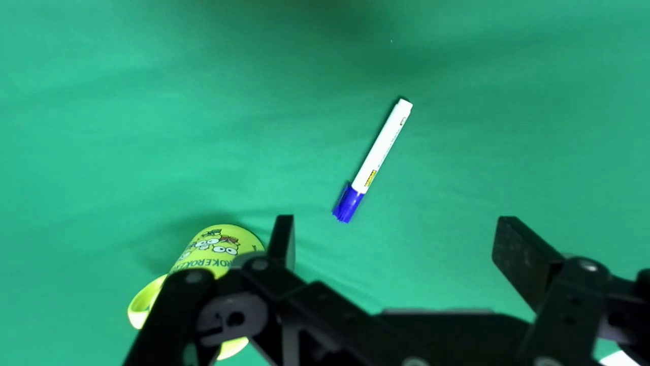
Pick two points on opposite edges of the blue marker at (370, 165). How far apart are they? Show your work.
True span: about 13.2 cm
Edge pixels: (338, 219), (409, 102)
Span in the image = sqrt((409 - 338)^2 + (219 - 102)^2) = 137 px
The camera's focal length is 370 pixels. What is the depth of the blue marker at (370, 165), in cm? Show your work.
Distance from the camera = focal length * true span / span in the image = 370 * 13.2 / 137 = 35.6 cm
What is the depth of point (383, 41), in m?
0.332
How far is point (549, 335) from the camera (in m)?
0.077
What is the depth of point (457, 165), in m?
0.371
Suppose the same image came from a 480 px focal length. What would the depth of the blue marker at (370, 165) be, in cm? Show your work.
Distance from the camera = focal length * true span / span in the image = 480 * 13.2 / 137 = 46.2 cm
